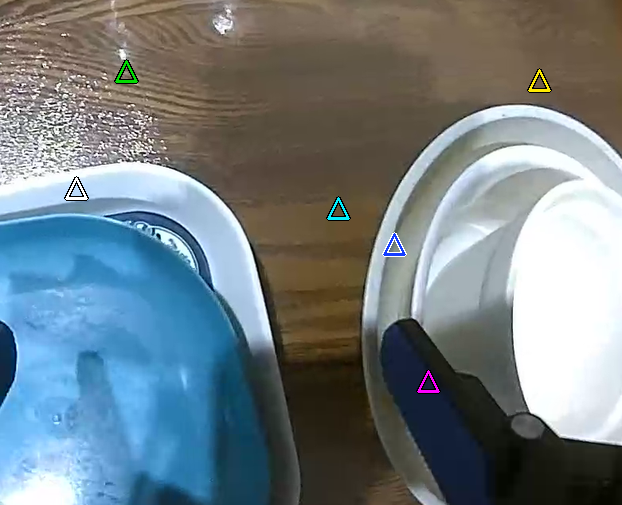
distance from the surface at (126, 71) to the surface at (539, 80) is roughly 21 centimeters
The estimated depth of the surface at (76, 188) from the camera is 14 centimeters.
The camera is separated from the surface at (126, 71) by 18 centimeters.
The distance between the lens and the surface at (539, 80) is 24 centimeters.
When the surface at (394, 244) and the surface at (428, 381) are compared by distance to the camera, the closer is the surface at (428, 381).
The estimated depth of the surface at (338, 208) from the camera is 19 centimeters.
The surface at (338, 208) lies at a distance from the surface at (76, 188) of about 10 centimeters.
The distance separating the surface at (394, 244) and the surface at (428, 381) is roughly 5 centimeters.
